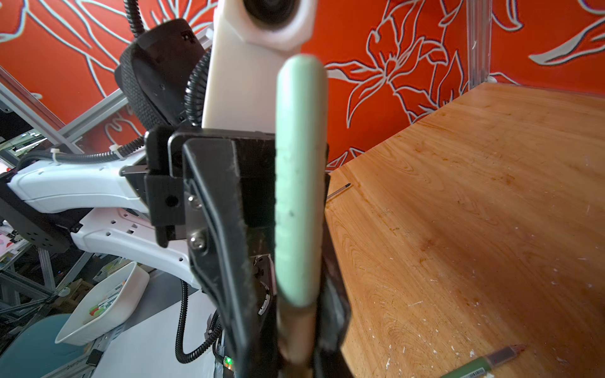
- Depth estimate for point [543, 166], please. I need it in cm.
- approximately 36 centimetres
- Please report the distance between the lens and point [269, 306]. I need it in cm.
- approximately 8 centimetres
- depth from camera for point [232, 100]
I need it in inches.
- approximately 4 inches
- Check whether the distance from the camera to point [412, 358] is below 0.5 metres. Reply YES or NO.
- YES
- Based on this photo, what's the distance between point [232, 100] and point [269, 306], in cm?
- approximately 9 centimetres
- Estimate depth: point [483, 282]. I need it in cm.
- approximately 29 centimetres
